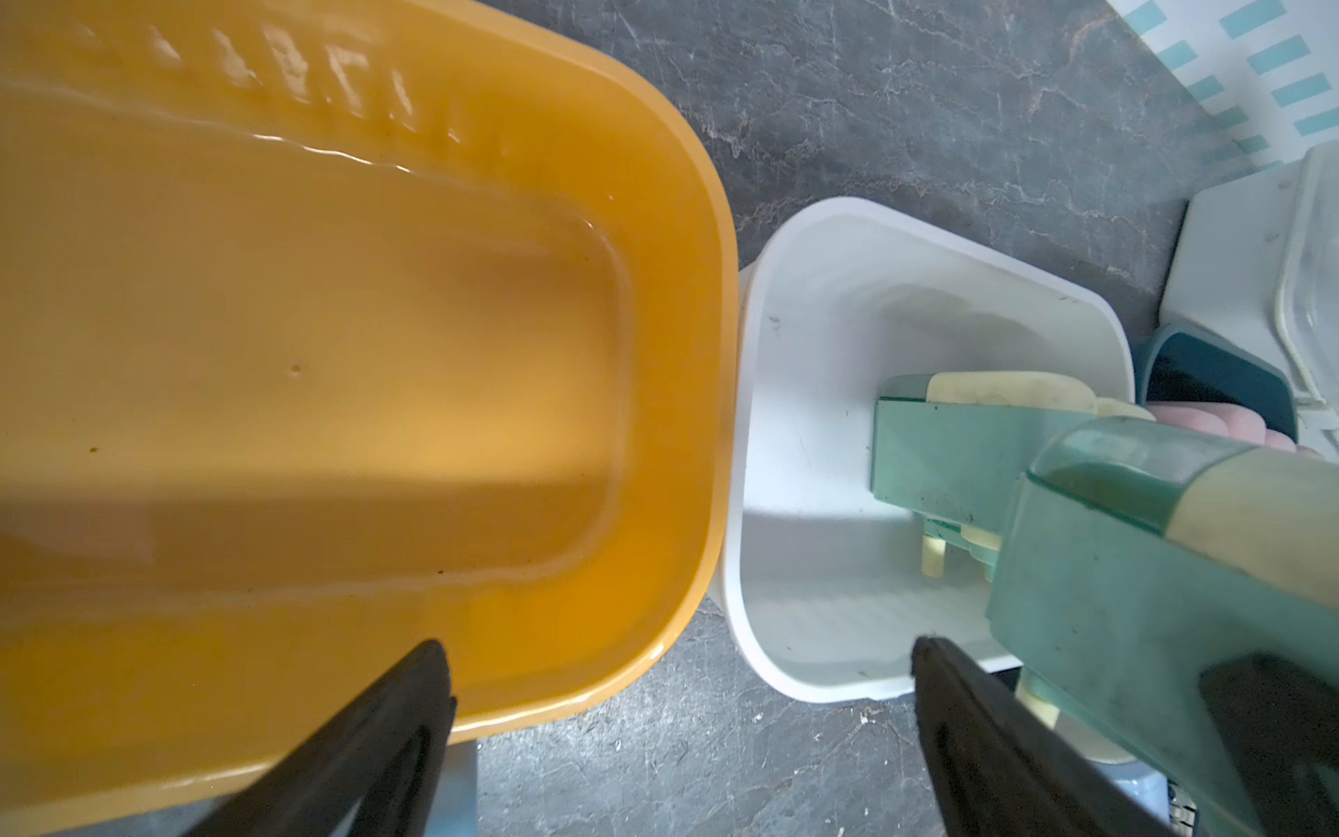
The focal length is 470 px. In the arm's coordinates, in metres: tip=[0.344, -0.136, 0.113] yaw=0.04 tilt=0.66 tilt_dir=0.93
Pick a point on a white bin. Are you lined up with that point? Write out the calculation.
White bin: at (876, 298)
Going straight down, the gripper lands at: (569, 554)
Offset right in the image ≈ 0.151 m
Offset up in the image ≈ 0.104 m
Image right, in the arm's axes = (cos(yaw), sin(yaw)) = (cos(0.04), sin(0.04)) = (0.999, 0.040)
Image up, in the arm's axes = (-sin(yaw), cos(yaw)) = (-0.040, 0.999)
Move = offset right · image right + offset up · image up = 0.151 · (0.999, 0.040) + 0.104 · (-0.040, 0.999) = (0.147, 0.110) m
New position = tip + move = (0.344, -0.136) + (0.147, 0.110) = (0.491, -0.026) m
Distance to move = √(0.147² + 0.110²) = 0.184 m
Lined up (within 0.02 m)? 0.184 ≥ 0.02, so no
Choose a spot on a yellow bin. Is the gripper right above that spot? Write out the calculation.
Yellow bin: at (369, 266)
Going straight down, the gripper lands at: (569, 554)
Offset right in the image ≈ -0.065 m
Offset up in the image ≈ 0.096 m
Image right, in the arm's axes = (cos(yaw), sin(yaw)) = (cos(0.04), sin(0.04)) = (0.999, 0.040)
Image up, in the arm's axes = (-sin(yaw), cos(yaw)) = (-0.040, 0.999)
Move = offset right · image right + offset up · image up = -0.065 · (0.999, 0.040) + 0.096 · (-0.040, 0.999) = (-0.069, 0.093) m
New position = tip + move = (0.344, -0.136) + (-0.069, 0.093) = (0.275, -0.043) m
Distance to move = √((-0.069)² + 0.093²) = 0.116 m
Lined up (within 0.02 m)? 0.116 ≥ 0.02, so no
